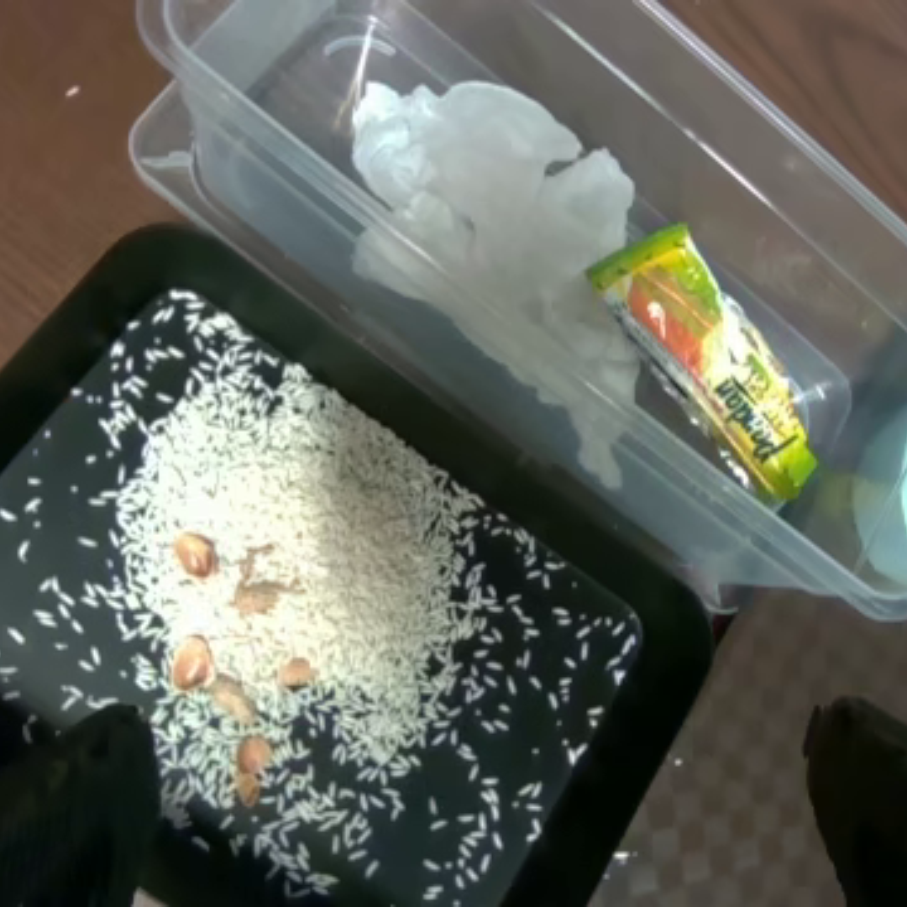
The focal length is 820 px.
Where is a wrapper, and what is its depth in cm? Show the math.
Pixel: (724, 366)
Opposite edges: (632, 245), (799, 485)
Apparent size = sqrt((799 - 632)**2 + (485 - 245)**2) = 292 px
True size ~ 13.3 cm
Depth = focal length * true size / apparent size = 820 * 13.3 / 292 = 37.3 cm
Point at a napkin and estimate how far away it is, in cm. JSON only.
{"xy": [484, 175], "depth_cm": 33.6}
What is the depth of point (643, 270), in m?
0.356
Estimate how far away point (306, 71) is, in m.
0.353
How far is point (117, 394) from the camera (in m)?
0.307
